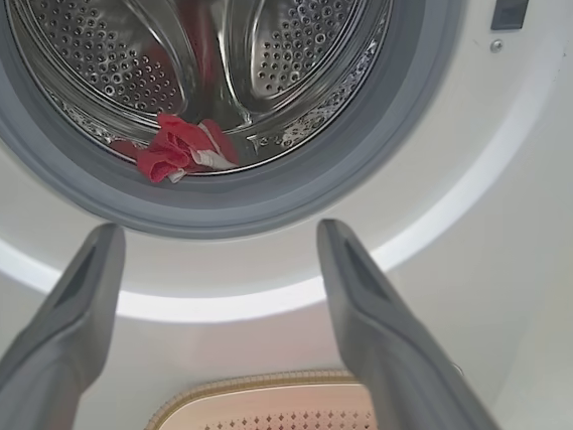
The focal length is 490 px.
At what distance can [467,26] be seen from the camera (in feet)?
1.05

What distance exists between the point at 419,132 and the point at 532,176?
9.1cm

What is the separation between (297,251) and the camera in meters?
0.40

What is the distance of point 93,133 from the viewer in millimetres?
394

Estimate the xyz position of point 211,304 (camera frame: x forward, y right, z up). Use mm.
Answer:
(405, -62, -75)

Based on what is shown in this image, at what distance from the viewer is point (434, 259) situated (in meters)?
0.41

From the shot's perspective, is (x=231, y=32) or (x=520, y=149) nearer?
(x=520, y=149)

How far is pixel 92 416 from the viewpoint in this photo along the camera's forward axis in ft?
1.46

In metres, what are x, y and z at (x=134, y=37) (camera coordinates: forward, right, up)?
(0.603, -0.196, 0.229)

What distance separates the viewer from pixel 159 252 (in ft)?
1.23

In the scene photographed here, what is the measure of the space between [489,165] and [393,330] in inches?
12.92

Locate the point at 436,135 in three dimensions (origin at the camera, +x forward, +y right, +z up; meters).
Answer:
(0.362, 0.105, 0.056)

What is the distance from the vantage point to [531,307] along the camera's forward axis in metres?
0.47

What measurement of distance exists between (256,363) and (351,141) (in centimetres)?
21.4

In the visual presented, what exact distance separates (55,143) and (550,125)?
1.107ft

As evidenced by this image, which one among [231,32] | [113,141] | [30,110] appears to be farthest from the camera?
[231,32]

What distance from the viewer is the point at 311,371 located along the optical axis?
0.46m

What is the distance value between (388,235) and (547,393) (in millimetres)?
376

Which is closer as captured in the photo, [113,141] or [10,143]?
[10,143]

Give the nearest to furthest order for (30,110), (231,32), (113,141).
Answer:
(30,110), (113,141), (231,32)

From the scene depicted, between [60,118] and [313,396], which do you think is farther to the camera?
[313,396]

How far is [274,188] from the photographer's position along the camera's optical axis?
37.3 cm

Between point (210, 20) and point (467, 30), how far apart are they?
366 mm
